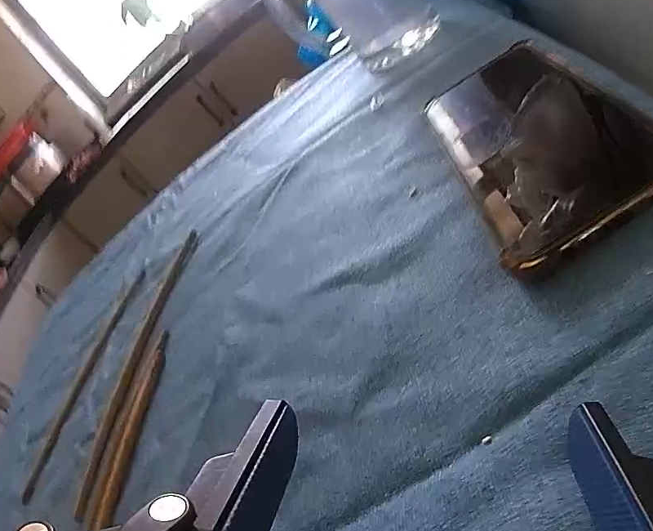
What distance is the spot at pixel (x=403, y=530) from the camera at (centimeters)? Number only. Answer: 12.8
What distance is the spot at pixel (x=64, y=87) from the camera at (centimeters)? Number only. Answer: 186.2
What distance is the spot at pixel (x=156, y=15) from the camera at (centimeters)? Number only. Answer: 159.9
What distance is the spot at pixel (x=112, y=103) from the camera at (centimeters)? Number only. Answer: 199.2
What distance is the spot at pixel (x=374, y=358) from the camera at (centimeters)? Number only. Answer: 18.4
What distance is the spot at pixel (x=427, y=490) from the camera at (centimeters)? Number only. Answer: 13.3
